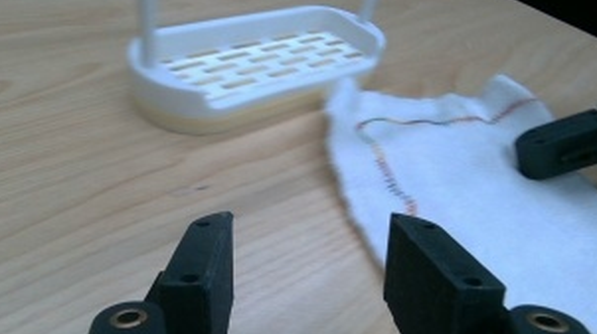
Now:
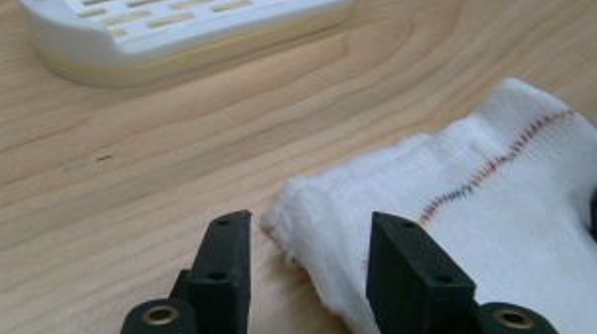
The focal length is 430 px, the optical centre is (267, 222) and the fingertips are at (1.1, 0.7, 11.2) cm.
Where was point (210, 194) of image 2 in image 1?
[287, 216]
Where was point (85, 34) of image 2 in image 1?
[184, 94]
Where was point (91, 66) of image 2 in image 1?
[184, 118]
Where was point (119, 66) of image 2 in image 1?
[205, 118]
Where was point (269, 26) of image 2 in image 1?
[313, 88]
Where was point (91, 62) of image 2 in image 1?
[184, 115]
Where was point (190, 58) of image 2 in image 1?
[256, 112]
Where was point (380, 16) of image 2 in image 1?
[394, 81]
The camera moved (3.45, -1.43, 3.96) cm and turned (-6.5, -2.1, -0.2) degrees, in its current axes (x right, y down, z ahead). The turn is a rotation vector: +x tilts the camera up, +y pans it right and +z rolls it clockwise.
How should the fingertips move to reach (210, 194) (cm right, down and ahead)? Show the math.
Match in image 1: (287, 216)
Lens distortion: small
With the camera's turn undone = (287, 216) rotated by (6.5, 2.1, 0.2) degrees = (303, 167)
Disparity in x = 303 - 210 = 93 px
Pixels from centre = 303 - 267 = 36 px
Depth = (focal length · move right - pixels from centre · move ahead) / disparity = (430 · 3.45 - 36 · 3.96) / 93 = (1483.5 - 142.56) / 93 = 1340.94 / 93 = 14.4 cm
Right of the camera = (x - centre x) · depth / focal length = (210 - 267) · 14.4 / 430 = -1.9 cm
Down from the camera = (y - centre y) · depth / focal length = (194 - 222) · 14.4 / 430 = -0.9 cm
Offset = (right, down, depth) - fingertips = (-1.9, -0.9, 14.4) - (1.1, 0.7, 11.2) = (-3.0, -1.6, 3.2) cm
Between the fingers? no
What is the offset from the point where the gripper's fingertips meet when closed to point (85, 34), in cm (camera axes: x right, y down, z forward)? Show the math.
Match in image 1: (184, 94)
Lens distortion: small
With the camera's turn undone = (184, 94) rotated by (6.5, 2.1, 0.2) degrees = (198, 40)
Disparity in x = 198 - 85 = 113 px
Pixels from centre = 198 - 267 = -69 px
Depth = (focal length · move right - pixels from centre · move ahead) / disparity = (430 · 3.45 - (-69) · 3.96) / 113 = (1483.5 - (-273.24)) / 113 = 1756.74 / 113 = 15.5 cm
Right of the camera = (x - centre x) · depth / focal length = (85 - 267) · 15.5 / 430 = -6.6 cm
Down from the camera = (y - centre y) · depth / focal length = (34 - 222) · 15.5 / 430 = -6.8 cm
Offset = (right, down, depth) - fingertips = (-6.6, -6.8, 15.5) - (1.1, 0.7, 11.2) = (-7.7, -7.5, 4.3) cm
Between the fingers? no
